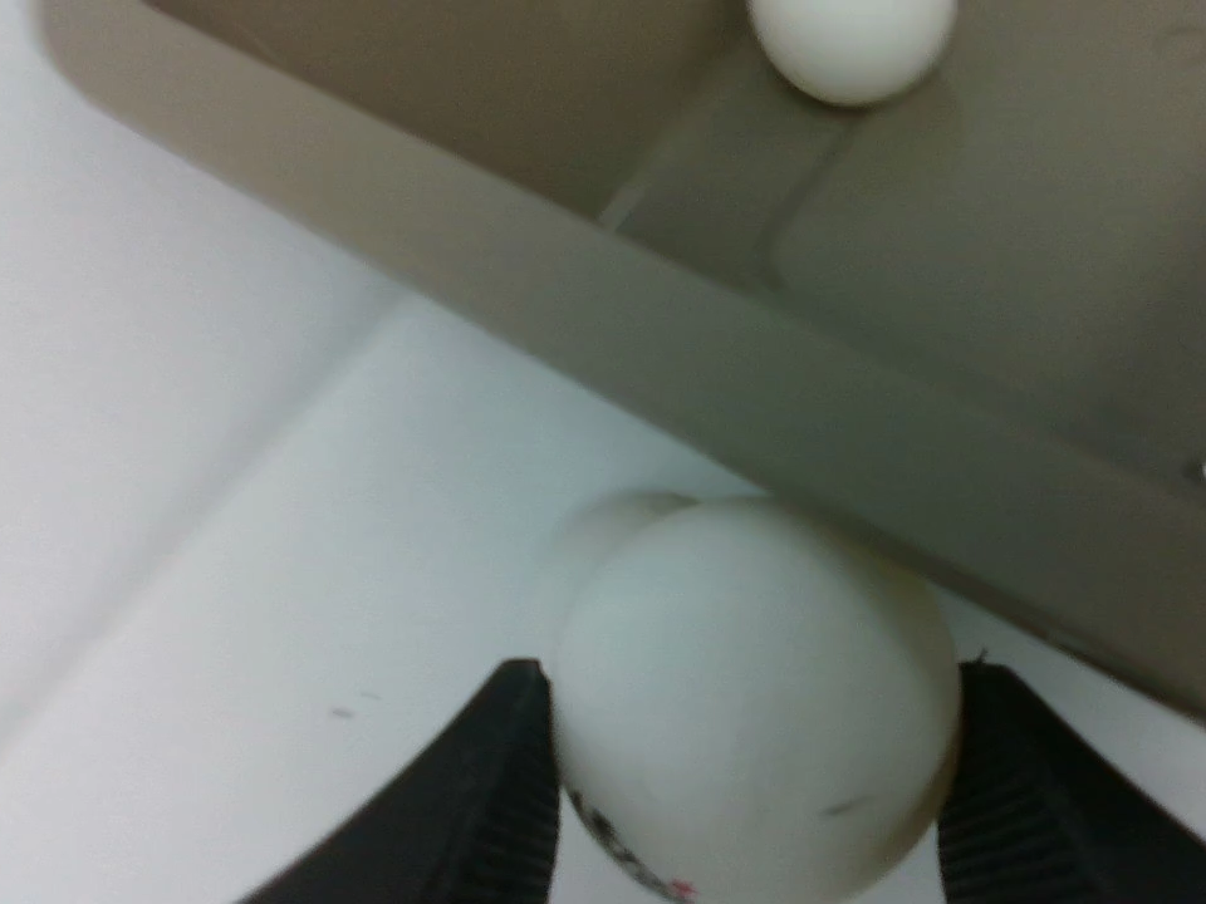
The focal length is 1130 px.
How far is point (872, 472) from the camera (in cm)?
9.4
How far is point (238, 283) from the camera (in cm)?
20.8
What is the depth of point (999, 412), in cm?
19.6
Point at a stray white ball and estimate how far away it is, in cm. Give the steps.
Pixel: (851, 48)
Endpoints: (766, 53), (941, 53)
Size in the image = 941 - 766 = 175 px
Real size ≈ 3.4 cm
Distance from the camera = focal length · real size / size in the image = 1130 · 3.4 / 175 = 22.0 cm
